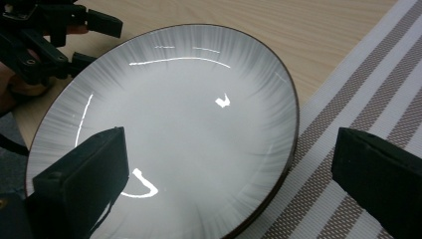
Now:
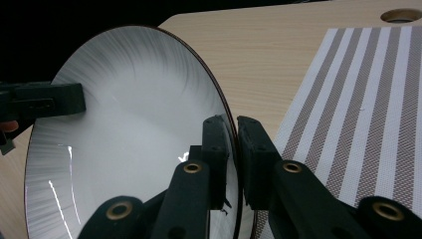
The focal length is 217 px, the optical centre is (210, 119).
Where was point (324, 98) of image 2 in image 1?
[407, 44]
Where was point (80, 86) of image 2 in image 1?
moved
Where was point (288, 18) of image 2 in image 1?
out of view
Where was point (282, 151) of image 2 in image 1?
[331, 97]
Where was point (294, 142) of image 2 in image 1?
[350, 90]
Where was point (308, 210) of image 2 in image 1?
on the gripper
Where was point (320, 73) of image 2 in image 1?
[410, 12]
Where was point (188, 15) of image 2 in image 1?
out of view
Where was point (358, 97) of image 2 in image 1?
out of view
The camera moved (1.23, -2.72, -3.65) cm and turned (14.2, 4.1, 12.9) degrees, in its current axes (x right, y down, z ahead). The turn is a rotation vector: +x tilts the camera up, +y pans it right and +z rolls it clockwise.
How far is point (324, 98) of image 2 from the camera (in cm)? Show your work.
Same point in image 1: (407, 44)
Lens distortion: small
Without the rotation = (407, 44) rotated by (-14.2, -4.1, -12.9) degrees = (355, 68)
Parallax in x = 355 − 324 = 31 px
Pixels from centre = 355 − 210 = 145 px
Depth = (focal length × move right − pixels from centre × move ahead) / parallax = (217 × 1.23 − 145 × (-3.65)) / 31 = (266.91 − (-529.25)) / 31 = 796.16 / 31 = 25.7 cm
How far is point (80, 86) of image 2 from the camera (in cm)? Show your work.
Same point in image 1: it moved, so can't triangulate
Estimated depth ≈ 16.9 cm
